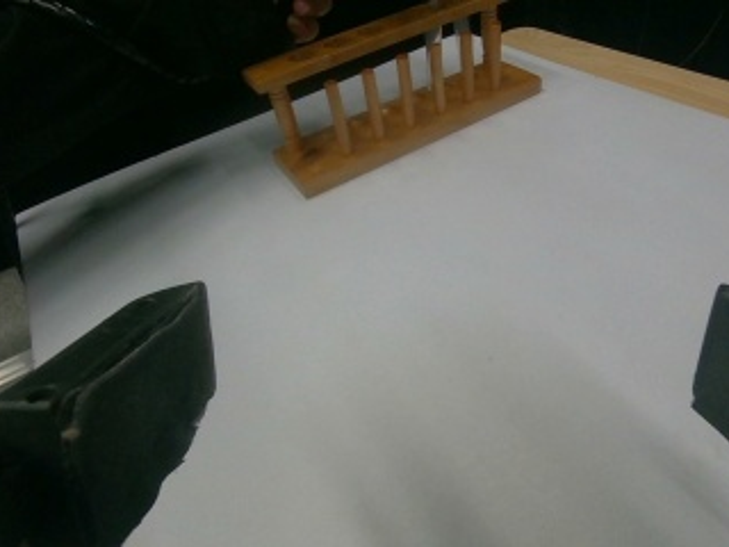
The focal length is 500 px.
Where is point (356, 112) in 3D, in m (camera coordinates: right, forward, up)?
(-0.007, 0.472, 0.153)

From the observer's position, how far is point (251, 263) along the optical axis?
0.35 metres

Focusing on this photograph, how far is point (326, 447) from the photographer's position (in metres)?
0.23

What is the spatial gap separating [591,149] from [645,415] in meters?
0.23

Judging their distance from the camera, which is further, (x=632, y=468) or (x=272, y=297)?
(x=272, y=297)

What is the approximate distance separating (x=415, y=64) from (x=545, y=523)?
0.48 meters

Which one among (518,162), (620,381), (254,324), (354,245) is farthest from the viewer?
(518,162)

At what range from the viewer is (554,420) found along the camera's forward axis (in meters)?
0.22

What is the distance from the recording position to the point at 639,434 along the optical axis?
208 mm

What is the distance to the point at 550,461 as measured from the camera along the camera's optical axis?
0.682 ft

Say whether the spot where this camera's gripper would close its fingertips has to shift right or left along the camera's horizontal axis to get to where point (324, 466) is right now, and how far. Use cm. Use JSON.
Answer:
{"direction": "left", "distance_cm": 3.6}

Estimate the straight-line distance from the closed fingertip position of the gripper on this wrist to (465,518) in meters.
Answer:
0.13

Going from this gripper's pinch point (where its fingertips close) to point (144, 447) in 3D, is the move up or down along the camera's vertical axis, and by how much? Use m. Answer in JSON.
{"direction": "down", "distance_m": 0.018}

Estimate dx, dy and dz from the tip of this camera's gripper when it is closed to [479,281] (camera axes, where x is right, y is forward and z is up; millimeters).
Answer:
(51, 181, 2)

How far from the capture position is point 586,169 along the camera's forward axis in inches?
13.71

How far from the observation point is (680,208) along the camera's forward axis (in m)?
0.30

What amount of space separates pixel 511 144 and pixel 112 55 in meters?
0.30

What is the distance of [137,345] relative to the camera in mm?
71

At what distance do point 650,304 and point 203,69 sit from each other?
34.4 cm

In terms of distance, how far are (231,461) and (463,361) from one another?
4.87 inches

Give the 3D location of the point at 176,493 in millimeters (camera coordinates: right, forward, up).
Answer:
(-86, 235, -102)

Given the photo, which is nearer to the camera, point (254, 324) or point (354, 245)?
point (254, 324)

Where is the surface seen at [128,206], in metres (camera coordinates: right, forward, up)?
(-0.198, 0.433, 0.057)

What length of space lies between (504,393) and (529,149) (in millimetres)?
222

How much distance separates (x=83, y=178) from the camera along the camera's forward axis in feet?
1.64

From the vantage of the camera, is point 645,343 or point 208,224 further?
point 208,224

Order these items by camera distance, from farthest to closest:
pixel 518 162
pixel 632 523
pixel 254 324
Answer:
pixel 518 162
pixel 254 324
pixel 632 523
